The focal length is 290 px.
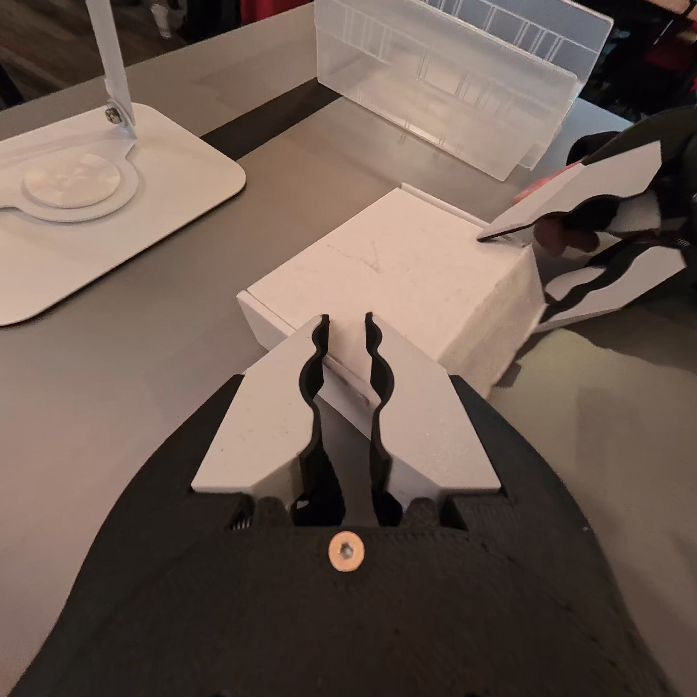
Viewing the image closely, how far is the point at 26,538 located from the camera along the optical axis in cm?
14.2

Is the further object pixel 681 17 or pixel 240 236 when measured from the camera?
pixel 681 17

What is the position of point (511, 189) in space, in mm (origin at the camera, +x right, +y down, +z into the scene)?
(188, -183, 336)

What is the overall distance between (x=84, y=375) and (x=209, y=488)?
176mm

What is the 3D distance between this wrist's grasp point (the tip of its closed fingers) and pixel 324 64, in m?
0.383

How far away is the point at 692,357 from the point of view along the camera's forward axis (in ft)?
0.871

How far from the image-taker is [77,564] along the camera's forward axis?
14.1cm

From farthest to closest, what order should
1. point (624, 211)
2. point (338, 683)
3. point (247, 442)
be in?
point (624, 211), point (247, 442), point (338, 683)

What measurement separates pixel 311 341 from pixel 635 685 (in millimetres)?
101

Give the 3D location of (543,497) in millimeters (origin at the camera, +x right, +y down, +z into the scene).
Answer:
(41, 31, 61)

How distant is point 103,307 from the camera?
0.199m

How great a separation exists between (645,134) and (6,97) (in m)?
2.074

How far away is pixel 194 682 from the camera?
0.037 m

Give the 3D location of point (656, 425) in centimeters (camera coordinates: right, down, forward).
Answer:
(23.9, 6.0, 22.7)

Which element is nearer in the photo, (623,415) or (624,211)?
(624,211)

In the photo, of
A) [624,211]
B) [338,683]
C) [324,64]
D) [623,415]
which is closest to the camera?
[338,683]

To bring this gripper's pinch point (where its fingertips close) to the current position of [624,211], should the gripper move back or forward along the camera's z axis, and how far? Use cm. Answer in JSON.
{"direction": "forward", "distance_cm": 4.6}

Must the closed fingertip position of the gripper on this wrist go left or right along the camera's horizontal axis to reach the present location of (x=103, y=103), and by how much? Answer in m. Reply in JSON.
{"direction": "left", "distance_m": 0.241}

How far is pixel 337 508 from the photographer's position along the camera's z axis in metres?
0.169

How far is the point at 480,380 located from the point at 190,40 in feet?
8.782

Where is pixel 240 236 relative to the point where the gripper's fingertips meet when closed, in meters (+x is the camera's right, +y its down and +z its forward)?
(-0.091, -0.079, 0.093)

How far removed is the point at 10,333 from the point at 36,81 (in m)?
2.227

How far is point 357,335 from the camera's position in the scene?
0.148 meters

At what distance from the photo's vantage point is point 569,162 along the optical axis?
217 millimetres

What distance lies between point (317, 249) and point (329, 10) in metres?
0.318

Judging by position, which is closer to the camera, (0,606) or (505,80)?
(0,606)

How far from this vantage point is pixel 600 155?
16.7 centimetres
